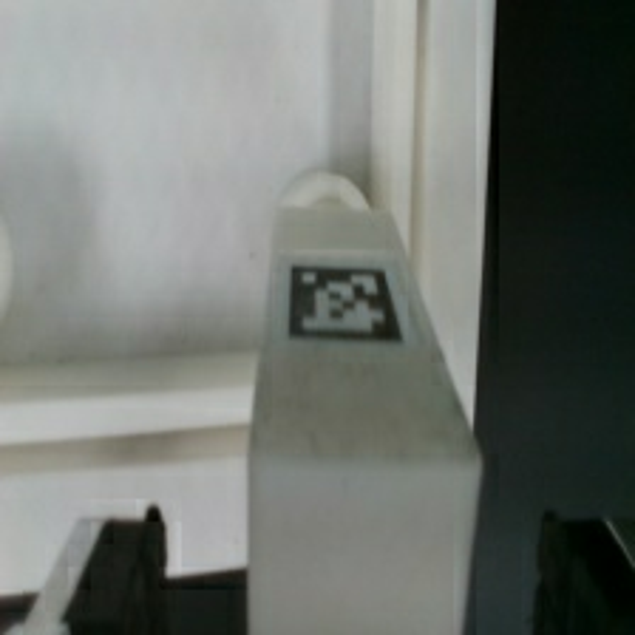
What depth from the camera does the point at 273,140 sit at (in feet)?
0.493

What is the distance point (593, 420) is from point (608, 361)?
0.015 metres

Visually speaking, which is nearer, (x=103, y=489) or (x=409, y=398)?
(x=409, y=398)

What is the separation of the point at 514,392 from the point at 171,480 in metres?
0.130

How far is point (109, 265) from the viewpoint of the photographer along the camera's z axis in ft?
0.476

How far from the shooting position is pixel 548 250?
6.83 inches

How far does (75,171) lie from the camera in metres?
0.141

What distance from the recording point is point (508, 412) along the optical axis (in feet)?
0.586

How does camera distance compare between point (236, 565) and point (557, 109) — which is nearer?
point (236, 565)

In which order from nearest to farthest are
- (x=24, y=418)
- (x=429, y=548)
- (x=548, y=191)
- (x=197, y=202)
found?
(x=429, y=548) → (x=24, y=418) → (x=197, y=202) → (x=548, y=191)

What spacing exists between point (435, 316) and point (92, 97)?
113 mm

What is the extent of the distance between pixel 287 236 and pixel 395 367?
39 millimetres

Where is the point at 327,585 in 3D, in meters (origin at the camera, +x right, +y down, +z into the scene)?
(0.001, 0.022, 0.063)

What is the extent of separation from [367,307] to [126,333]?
0.097m

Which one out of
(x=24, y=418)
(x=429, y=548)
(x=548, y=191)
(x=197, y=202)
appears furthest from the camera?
(x=548, y=191)

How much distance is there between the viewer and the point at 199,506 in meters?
0.131

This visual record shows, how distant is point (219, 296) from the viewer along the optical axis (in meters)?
0.152

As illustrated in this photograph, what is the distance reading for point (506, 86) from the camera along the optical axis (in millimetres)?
163

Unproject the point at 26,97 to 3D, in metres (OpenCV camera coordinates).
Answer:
(-0.090, -0.037, 0.136)

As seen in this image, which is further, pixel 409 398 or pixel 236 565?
pixel 236 565

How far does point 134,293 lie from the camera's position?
14.7cm

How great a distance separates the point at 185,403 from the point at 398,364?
78mm

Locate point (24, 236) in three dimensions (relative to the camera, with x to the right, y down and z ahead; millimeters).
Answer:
(-93, -13, 140)
